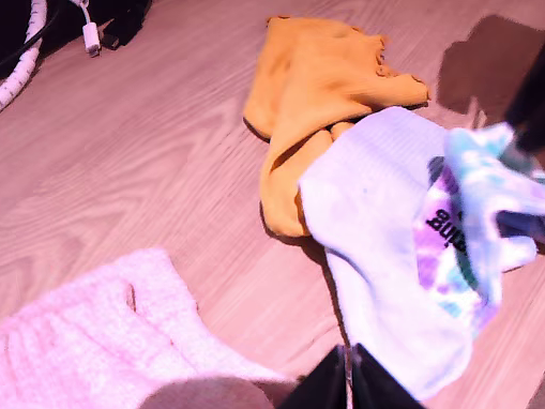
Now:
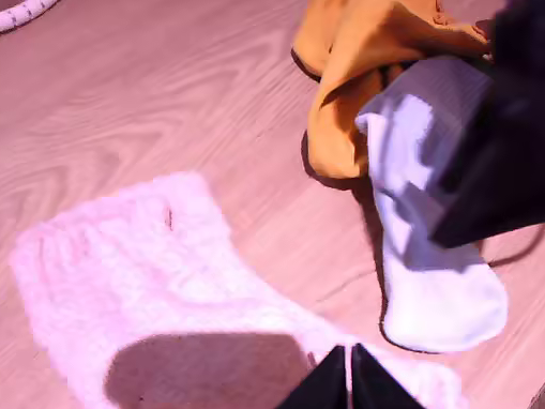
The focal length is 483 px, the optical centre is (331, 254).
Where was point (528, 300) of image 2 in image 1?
[495, 334]
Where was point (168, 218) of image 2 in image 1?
[131, 298]
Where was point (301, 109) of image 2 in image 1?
[257, 172]
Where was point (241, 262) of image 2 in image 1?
[207, 332]
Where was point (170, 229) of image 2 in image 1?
[134, 308]
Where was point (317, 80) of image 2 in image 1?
[269, 144]
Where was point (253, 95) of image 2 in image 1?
[210, 165]
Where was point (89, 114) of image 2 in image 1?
[51, 202]
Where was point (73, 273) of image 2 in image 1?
[39, 365]
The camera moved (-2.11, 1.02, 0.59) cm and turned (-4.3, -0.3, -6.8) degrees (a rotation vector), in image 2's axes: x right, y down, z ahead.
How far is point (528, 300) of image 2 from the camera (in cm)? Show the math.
In image 1: (495, 334)
Lens distortion: small
Without the rotation = (495, 334) rotated by (4.3, 0.3, 6.8) degrees = (488, 316)
Parallax in x = 488 - 528 = -40 px
Pixels from centre = 488 - 331 = 157 px
Depth = (focal length · move right - pixels from centre · move ahead) / parallax = (483 · (-2.11) - 157 · 0.59) / (-40) = (-1019.13 - 92.63) / (-40) = -1111.76 / (-40) = 27.8 cm
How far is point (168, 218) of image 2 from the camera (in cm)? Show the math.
In image 1: (131, 298)
Lens distortion: small
Without the rotation = (131, 298) rotated by (4.3, 0.3, 6.8) degrees = (133, 238)
Parallax in x = 133 - 168 = -35 px
Pixels from centre = 133 - 331 = -198 px
Depth = (focal length · move right - pixels from centre · move ahead) / parallax = (483 · (-2.11) - (-198) · 0.59) / (-35) = (-1019.13 - (-116.82)) / (-35) = -902.31 / (-35) = 25.8 cm
